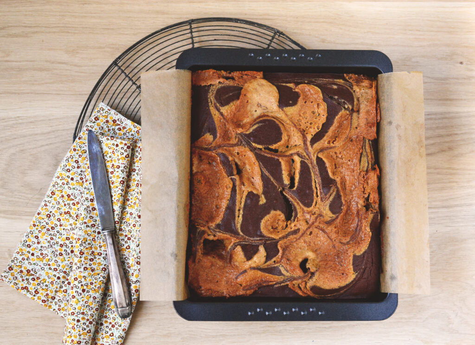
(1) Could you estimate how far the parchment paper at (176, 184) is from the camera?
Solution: approx. 50.0 cm
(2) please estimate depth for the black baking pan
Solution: approx. 50.6 cm
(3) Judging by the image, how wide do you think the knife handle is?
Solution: approx. 1.6 cm
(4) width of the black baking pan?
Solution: approx. 23.4 cm
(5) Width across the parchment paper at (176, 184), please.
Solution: approx. 23.1 cm
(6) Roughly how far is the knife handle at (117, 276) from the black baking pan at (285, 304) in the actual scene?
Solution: approx. 19.5 cm
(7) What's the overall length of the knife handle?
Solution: approx. 10.4 cm
